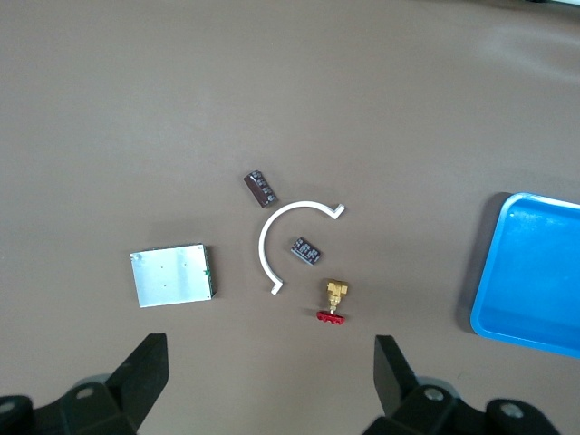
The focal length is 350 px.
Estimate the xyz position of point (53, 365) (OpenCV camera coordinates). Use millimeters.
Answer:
(-458, 276, 665)

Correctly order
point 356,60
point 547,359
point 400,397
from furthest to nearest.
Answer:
point 547,359 → point 356,60 → point 400,397

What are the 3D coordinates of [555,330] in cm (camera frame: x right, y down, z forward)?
(48.4, 20.1, 64.3)

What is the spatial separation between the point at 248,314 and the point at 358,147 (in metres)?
0.363

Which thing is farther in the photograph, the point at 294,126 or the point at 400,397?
the point at 294,126

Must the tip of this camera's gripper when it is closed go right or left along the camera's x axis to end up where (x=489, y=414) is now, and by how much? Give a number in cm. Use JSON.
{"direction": "right", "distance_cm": 6.5}

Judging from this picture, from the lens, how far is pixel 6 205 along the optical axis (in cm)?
63.4

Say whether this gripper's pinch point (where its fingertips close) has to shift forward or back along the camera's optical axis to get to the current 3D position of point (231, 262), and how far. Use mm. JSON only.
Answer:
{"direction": "forward", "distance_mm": 477}

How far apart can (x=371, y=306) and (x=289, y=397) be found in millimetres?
234

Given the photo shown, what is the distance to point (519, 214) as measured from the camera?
24.54 inches

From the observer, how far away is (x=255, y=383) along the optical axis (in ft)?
2.177

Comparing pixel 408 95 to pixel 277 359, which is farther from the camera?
pixel 277 359

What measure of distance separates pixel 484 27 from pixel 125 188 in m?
0.685

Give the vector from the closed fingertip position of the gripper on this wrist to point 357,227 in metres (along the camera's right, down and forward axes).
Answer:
(0.126, -0.050, 0.467)

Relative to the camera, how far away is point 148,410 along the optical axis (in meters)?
0.129

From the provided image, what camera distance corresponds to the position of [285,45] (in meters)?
0.601

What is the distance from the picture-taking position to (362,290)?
2.109ft

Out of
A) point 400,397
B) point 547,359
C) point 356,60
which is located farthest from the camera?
point 547,359

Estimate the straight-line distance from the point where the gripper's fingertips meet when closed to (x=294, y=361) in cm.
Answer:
53.3

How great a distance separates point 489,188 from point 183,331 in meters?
0.616

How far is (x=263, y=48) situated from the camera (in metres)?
0.602

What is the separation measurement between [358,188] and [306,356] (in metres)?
0.326

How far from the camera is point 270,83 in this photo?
0.608 meters

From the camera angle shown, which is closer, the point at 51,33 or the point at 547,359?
the point at 51,33

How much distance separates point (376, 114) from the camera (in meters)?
0.611

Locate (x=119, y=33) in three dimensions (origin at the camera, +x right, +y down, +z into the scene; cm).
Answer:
(-30.1, -32.6, 60.2)

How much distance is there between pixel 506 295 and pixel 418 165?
0.954 ft
